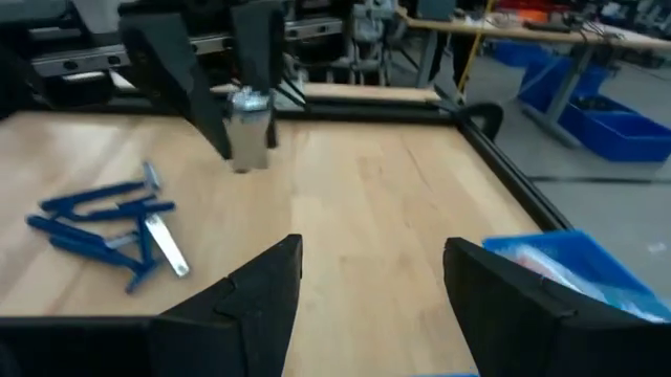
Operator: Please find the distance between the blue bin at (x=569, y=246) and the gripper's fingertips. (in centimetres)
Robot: 30.0 centimetres
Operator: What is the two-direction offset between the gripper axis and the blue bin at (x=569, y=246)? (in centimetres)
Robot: 21.0 centimetres to the right, 10.7 centimetres down
